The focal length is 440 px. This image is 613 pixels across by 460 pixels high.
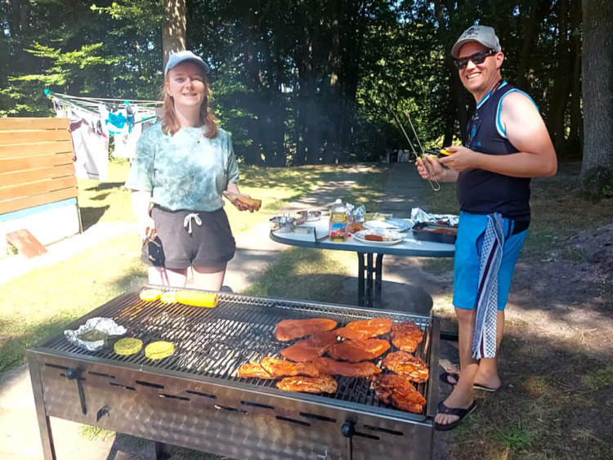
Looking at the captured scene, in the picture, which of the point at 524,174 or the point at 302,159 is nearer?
the point at 524,174

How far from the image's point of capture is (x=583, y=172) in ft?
27.9

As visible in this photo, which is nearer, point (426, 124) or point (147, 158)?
point (147, 158)

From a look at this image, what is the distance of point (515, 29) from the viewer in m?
16.2

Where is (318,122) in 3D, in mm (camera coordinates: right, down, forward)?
(486, -4390, 18125)

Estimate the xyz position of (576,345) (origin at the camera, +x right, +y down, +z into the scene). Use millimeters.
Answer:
(2102, 897, 3439)

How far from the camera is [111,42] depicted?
1730 cm

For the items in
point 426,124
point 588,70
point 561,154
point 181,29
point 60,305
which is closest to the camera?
point 60,305

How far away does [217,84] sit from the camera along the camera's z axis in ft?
49.8

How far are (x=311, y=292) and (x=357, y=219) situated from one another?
4.19 feet

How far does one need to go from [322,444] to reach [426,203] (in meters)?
7.70

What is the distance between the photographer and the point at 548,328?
3.72 m

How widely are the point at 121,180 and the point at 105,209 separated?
3.66 m

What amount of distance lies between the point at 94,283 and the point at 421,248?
367 cm

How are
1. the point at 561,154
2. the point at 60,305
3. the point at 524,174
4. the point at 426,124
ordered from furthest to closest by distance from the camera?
1. the point at 426,124
2. the point at 561,154
3. the point at 60,305
4. the point at 524,174

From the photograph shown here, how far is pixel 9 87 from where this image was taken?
55.2 ft

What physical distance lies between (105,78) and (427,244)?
18.3 metres

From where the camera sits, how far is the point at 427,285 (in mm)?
4859

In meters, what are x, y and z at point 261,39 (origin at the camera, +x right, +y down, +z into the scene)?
(-1.77, -7.55, 17.52)

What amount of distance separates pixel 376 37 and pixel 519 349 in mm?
18847

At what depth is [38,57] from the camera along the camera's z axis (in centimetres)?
1820

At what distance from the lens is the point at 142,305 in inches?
97.4

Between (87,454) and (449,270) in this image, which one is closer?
(87,454)
